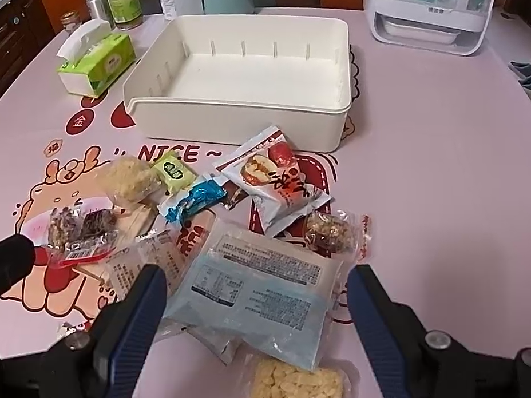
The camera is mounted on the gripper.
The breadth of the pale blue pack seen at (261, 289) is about 14 centimetres.
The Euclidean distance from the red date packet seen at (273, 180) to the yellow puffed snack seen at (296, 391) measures 23 centimetres.
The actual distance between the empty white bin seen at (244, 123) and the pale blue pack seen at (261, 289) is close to 22 centimetres.
